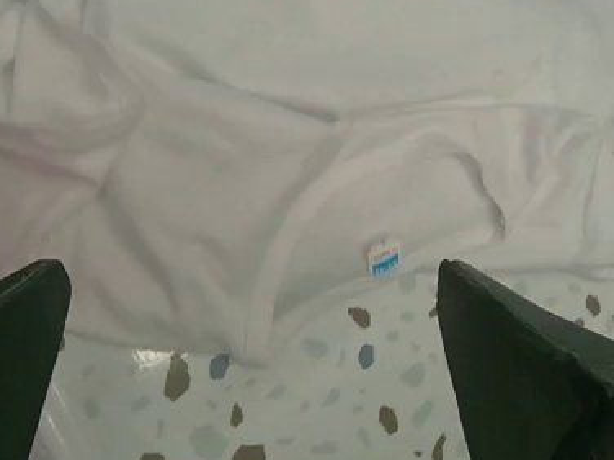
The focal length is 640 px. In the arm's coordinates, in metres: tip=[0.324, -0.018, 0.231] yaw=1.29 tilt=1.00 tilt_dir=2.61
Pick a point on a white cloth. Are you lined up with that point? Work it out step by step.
White cloth: at (366, 25)
Spot straight below the gripper: (117, 254)
Gap right in the picture ≈ 0.161 m
Gap up in the picture ≈ 0.154 m
Picture right, in the arm's axes = (cos(yaw), sin(yaw)) = (cos(1.29), sin(1.29)) = (0.277, 0.961)
Picture up, in the arm's axes = (-sin(yaw), cos(yaw)) = (-0.961, 0.277)
Move = gap right * picture right + gap up * picture up = 0.161 * (0.277, 0.961) + 0.154 * (-0.961, 0.277) = (-0.103, 0.197) m
Goal = tip + move = (0.324, -0.018) + (-0.103, 0.197) = (0.221, 0.179) m
Distance to move = sqrt((-0.103)^2 + 0.197^2) = 0.222 m
Lined up (within 0.02 m)? 0.222 >= 0.02, so no
